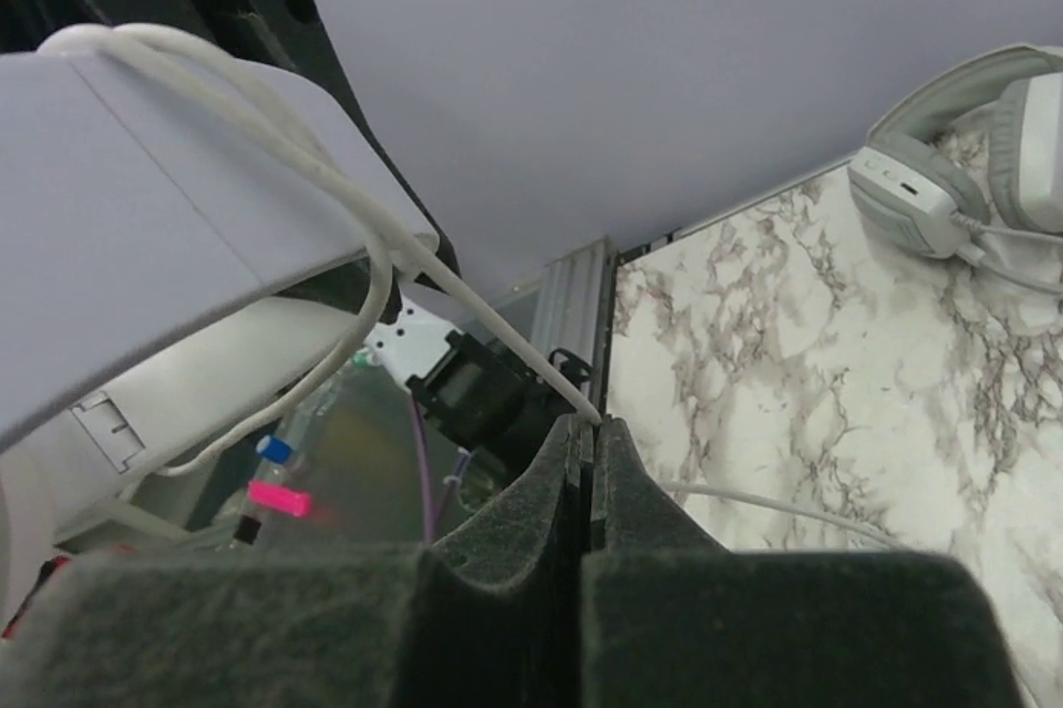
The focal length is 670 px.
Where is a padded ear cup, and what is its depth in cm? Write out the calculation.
Location: (901, 147)
Endpoints: (884, 134), (987, 209)
Size in the image = √((987 - 884)² + (209 - 134)²) = 127 px
Physical size ≈ 9.2 cm
Depth = focal length × physical size / size in the image = 670 × 9.2 / 127 = 48.5 cm
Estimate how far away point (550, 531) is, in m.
0.08
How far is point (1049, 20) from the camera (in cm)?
59.5
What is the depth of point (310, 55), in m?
0.17
